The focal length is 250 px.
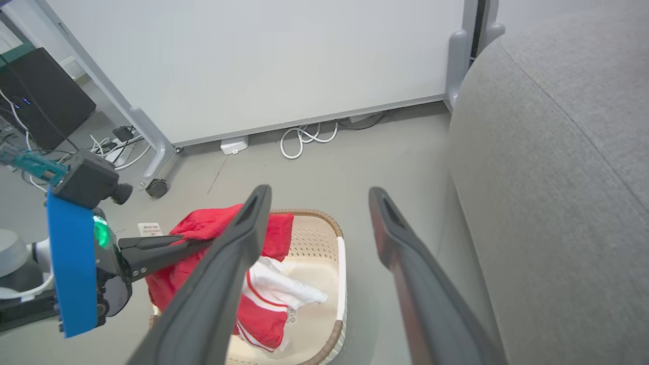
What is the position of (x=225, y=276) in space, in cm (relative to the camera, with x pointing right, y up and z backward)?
(-2.7, -2.6, -6.8)

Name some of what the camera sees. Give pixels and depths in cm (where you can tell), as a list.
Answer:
- black box [46, 96]
- white board [253, 61]: 64.7 cm

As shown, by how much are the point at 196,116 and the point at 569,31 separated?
0.86 m

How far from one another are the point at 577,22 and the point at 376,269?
0.47 m

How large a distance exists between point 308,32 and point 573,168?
582 mm

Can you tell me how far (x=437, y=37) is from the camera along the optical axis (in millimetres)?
578

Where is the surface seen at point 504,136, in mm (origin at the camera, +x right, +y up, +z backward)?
(194, 48, -259)

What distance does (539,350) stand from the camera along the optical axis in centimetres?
19.6

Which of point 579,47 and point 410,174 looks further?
point 410,174

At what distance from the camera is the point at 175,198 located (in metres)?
0.80

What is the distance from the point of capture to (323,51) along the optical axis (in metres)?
0.62

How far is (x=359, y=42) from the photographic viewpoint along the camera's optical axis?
0.60m

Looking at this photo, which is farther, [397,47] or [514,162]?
[397,47]

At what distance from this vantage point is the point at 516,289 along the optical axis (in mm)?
234

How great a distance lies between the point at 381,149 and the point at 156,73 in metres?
0.68

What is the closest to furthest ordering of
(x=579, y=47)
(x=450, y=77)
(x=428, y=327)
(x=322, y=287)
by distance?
1. (x=428, y=327)
2. (x=579, y=47)
3. (x=322, y=287)
4. (x=450, y=77)

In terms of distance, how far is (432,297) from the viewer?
61 mm

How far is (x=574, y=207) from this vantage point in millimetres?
172
